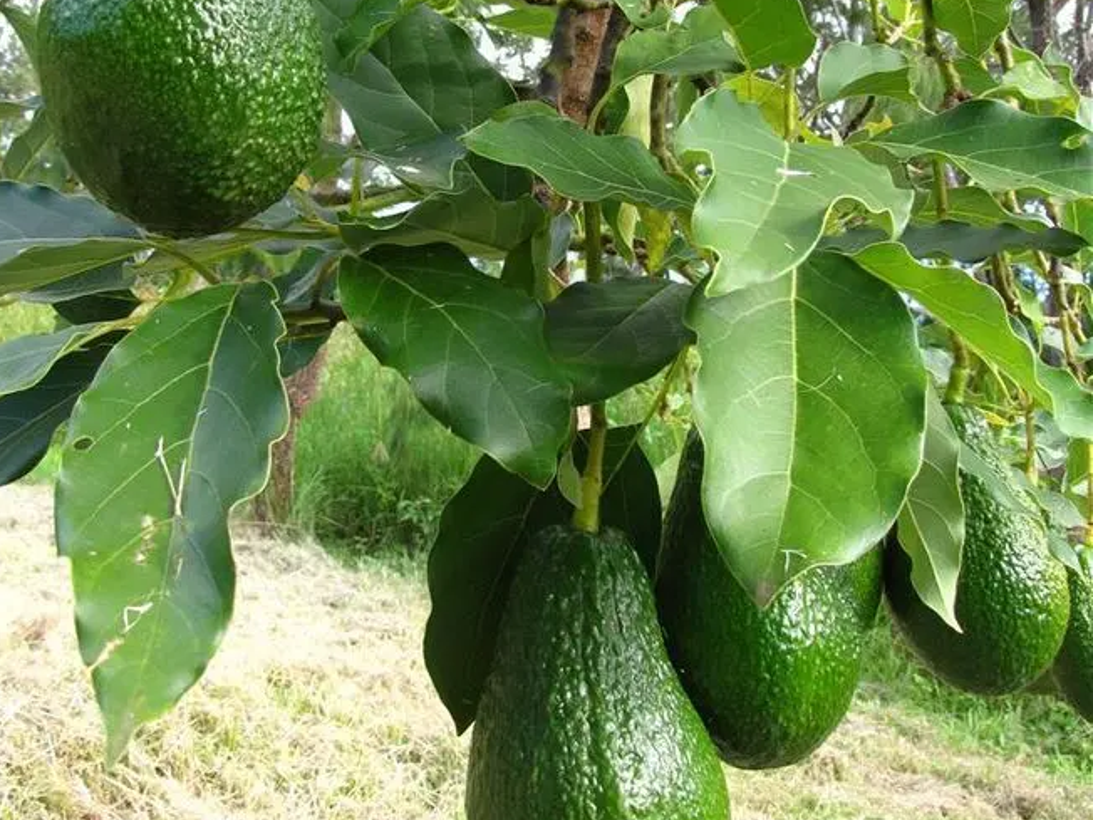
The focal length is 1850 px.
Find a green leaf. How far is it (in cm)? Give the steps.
Location: (166, 492)
Edges: (109, 757), (213, 287)
Apparent size = sqrt((213 - 109)^2 + (757 - 287)^2) = 481 px
Physical size ≈ 13.2 cm
Distance from the camera = focal length * physical size / apparent size = 1850 * 13.2 / 481 = 50.8 cm
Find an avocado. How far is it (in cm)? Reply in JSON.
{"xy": [180, 9], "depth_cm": 52.2}
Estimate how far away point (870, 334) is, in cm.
50.5
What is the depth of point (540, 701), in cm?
58.0
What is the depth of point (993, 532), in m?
0.703
